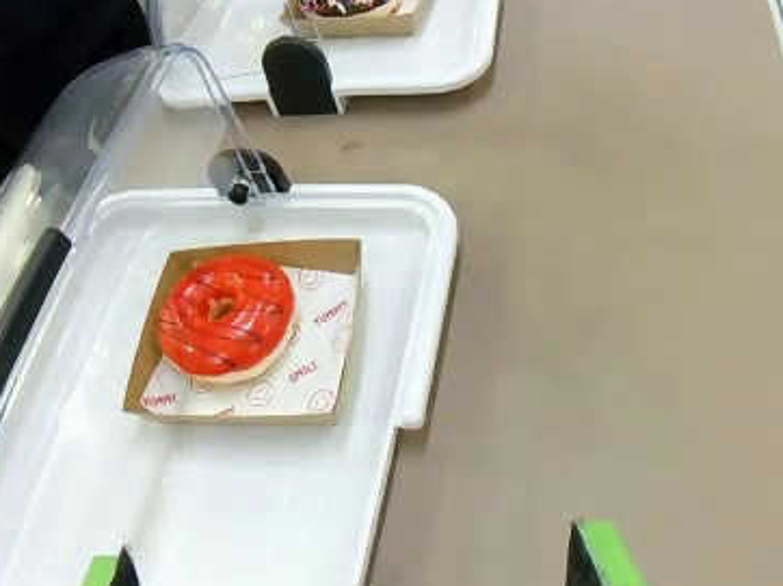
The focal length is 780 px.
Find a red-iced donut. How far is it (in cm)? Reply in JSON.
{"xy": [228, 314], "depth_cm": 50.0}
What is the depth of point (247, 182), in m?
0.539
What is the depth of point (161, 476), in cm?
48.1
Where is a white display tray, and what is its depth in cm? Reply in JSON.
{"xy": [245, 522], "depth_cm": 44.9}
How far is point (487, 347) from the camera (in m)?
0.482
